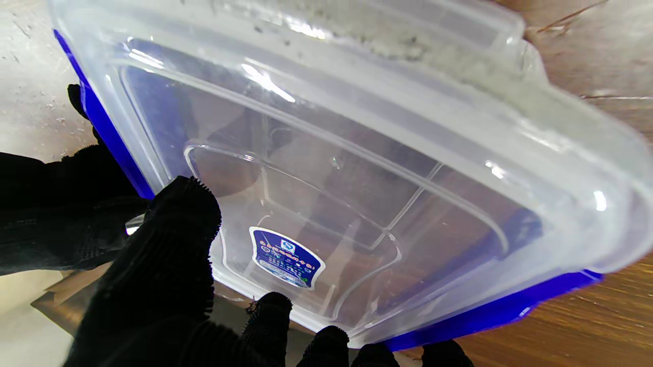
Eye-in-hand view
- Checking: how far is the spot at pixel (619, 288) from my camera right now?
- 156 mm
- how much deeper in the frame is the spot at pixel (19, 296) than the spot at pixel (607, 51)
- 585 mm
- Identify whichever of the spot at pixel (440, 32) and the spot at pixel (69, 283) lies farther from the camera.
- the spot at pixel (69, 283)
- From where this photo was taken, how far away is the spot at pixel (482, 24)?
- 79 mm
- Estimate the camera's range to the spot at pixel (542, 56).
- 84 mm
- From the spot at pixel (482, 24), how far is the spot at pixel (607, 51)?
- 39 mm
